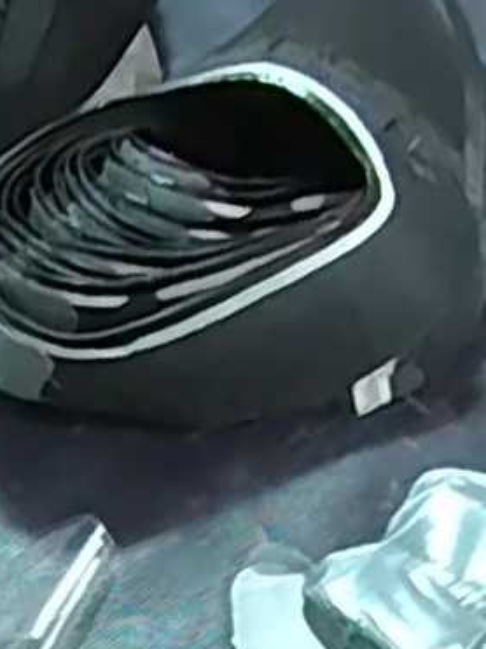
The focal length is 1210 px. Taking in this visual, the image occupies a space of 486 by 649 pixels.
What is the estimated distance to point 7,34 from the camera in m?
0.542

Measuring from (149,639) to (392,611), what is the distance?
0.081 m

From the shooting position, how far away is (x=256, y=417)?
46.8 cm

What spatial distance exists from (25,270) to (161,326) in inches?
2.05

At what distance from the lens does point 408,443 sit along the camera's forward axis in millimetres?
479

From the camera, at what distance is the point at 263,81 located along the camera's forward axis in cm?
52.5

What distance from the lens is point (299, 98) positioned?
1.712 feet

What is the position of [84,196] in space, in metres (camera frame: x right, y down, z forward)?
(-0.058, -0.046, 0.445)

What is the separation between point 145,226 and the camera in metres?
0.445

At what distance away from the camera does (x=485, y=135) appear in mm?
541

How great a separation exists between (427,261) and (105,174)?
0.420 feet

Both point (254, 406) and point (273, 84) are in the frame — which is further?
point (273, 84)

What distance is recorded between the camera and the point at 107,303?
41.9 centimetres

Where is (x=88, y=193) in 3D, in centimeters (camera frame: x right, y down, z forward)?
(-5.7, -4.7, 44.5)

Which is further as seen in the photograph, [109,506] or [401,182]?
[401,182]

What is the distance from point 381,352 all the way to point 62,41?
0.681 ft

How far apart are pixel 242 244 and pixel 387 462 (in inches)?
4.02

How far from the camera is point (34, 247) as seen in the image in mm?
429

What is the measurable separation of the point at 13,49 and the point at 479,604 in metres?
0.314

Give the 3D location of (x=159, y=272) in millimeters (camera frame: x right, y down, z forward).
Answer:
(-29, -18, 430)
